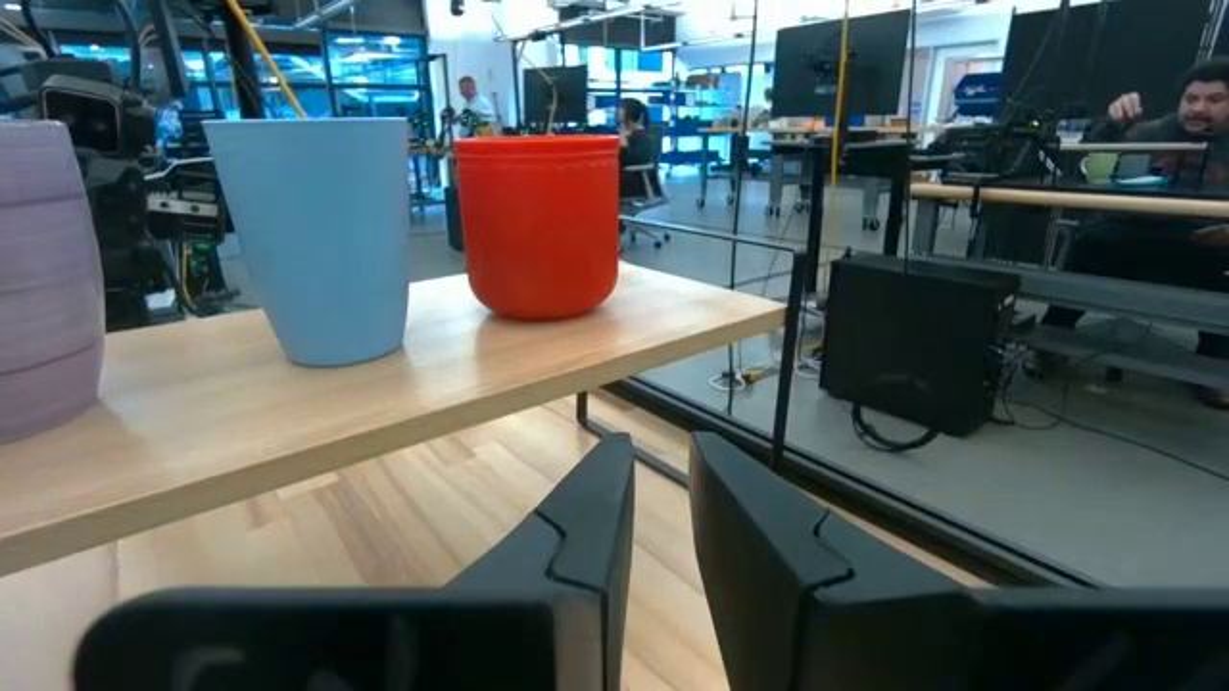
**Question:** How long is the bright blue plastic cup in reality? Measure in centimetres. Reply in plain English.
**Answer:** The object referred to as the bright blue plastic cup is roughly 10.4 centimeters long.

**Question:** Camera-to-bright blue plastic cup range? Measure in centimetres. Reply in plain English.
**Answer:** The camera's distance to the bright blue plastic cup comes out to 23.2 centimeters.

